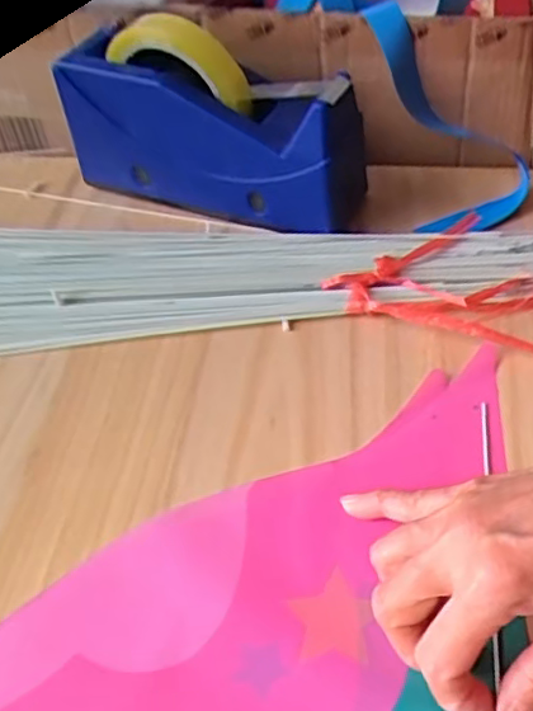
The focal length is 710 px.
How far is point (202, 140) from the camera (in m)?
0.46
